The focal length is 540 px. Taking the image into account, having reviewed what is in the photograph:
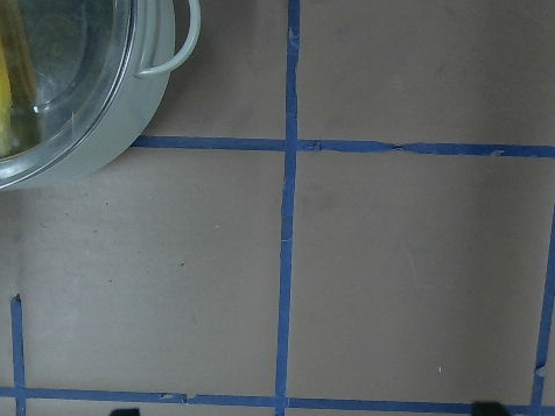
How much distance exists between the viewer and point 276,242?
481mm

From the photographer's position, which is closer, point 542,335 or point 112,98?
point 112,98

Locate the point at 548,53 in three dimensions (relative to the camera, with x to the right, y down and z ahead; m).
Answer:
(0.226, -0.129, 0.461)

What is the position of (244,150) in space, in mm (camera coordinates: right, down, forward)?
(-29, -49, 471)

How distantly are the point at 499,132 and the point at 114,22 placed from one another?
0.32 m

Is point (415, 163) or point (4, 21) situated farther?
point (415, 163)

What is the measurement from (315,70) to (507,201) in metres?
0.20

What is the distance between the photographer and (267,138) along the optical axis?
1.539ft

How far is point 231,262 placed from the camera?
483mm

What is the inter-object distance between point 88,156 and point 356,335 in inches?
10.95

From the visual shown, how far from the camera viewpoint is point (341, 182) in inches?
18.67

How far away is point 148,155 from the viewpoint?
18.52 inches

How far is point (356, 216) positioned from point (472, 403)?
0.682ft

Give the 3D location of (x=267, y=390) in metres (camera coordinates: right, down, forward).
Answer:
(-0.009, 0.170, 0.499)

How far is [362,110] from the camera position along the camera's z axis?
0.47 metres

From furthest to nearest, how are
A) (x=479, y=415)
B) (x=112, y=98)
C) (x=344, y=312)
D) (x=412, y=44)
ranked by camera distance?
(x=344, y=312), (x=412, y=44), (x=112, y=98), (x=479, y=415)

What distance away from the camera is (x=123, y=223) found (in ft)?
1.57

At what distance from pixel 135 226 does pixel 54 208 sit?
74 millimetres

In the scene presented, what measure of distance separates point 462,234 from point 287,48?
221mm

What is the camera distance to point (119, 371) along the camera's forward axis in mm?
496

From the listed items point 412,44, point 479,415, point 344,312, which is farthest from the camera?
point 344,312

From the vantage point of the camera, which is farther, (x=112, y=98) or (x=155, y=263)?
(x=155, y=263)

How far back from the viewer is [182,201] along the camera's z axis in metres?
0.48
